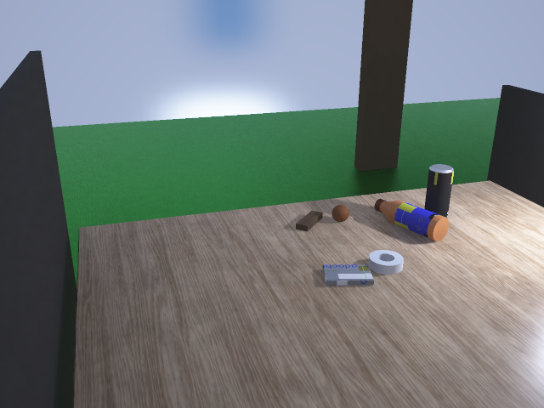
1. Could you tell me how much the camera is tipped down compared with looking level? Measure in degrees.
22
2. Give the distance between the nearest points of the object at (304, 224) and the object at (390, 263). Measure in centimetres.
18.0
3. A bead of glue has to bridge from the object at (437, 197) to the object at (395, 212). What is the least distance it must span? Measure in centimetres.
1.9
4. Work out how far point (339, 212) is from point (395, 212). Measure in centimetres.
12.4
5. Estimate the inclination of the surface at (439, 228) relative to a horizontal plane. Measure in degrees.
89
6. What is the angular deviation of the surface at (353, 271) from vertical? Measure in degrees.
90
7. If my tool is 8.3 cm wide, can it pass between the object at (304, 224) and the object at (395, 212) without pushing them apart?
yes
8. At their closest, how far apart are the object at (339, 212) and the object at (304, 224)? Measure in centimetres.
2.4
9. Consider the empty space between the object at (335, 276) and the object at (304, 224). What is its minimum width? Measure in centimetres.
17.3
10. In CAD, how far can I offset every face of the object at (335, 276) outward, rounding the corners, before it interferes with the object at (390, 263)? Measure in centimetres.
0.6
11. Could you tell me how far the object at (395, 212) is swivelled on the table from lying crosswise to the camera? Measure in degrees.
52
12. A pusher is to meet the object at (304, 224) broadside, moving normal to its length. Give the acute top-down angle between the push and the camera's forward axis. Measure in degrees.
63
